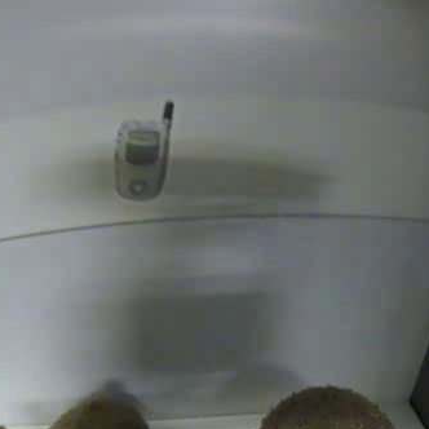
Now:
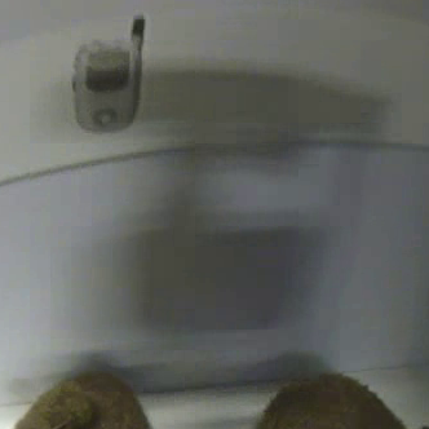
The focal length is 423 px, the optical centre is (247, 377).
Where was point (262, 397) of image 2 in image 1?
[250, 421]
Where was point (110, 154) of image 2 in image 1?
[140, 217]
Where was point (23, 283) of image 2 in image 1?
[54, 318]
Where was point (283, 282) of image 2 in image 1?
[270, 328]
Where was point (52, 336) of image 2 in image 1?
[67, 369]
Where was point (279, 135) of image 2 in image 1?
[272, 209]
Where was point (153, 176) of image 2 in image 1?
[171, 238]
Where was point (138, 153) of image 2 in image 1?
[162, 218]
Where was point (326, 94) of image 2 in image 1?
[310, 177]
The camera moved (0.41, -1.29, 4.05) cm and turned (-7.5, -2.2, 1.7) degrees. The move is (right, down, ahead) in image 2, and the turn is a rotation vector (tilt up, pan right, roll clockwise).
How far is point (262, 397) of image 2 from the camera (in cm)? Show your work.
Match in image 1: (250, 421)
Lens distortion: too large to triangulate
Depth by eye ~ 24.3 cm
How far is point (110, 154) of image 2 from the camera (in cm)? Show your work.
Match in image 1: (140, 217)
Lens distortion: too large to triangulate
Depth by eye ~ 13.2 cm
